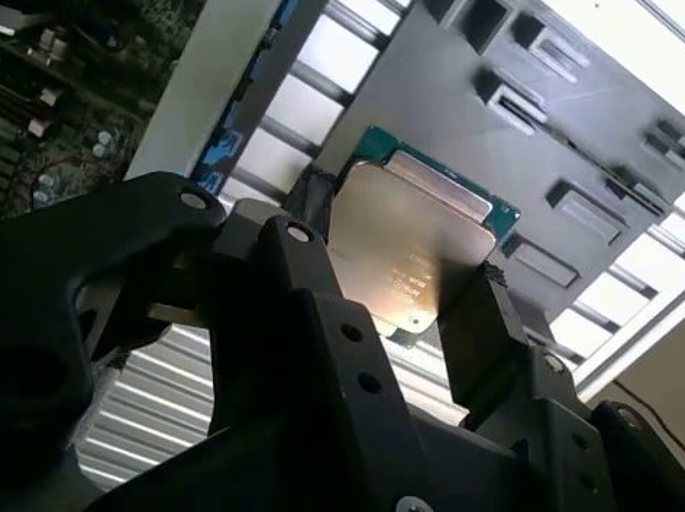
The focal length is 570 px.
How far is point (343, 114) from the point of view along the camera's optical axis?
13.83 inches

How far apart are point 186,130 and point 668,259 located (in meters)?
0.37

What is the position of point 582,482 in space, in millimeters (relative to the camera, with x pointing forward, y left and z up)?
(82, -36, -34)

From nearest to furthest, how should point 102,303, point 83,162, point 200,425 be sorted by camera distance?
point 102,303, point 83,162, point 200,425

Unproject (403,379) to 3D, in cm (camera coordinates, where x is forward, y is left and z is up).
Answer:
(47.0, -5.1, -10.3)

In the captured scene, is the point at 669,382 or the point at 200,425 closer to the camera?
the point at 200,425

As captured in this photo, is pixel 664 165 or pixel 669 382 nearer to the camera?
pixel 664 165

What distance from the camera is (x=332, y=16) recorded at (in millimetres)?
324

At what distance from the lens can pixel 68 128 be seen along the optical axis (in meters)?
0.34

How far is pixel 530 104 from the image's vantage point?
0.32 metres

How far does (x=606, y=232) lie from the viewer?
376 millimetres

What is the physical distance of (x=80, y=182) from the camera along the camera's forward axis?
0.36m

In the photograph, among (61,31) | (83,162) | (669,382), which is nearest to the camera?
(61,31)

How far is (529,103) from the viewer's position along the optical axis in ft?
1.04

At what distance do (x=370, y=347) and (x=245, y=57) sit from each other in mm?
114

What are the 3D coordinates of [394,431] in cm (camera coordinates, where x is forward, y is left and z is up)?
(7.2, -0.7, -2.2)

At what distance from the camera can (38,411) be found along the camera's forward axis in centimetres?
6.0

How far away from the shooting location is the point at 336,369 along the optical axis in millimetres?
78

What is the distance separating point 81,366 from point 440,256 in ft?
0.31

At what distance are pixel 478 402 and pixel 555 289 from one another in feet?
1.03

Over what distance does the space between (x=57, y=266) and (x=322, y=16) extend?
0.28 meters

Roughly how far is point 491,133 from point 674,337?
1.38 metres

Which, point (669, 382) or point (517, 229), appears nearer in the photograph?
point (517, 229)
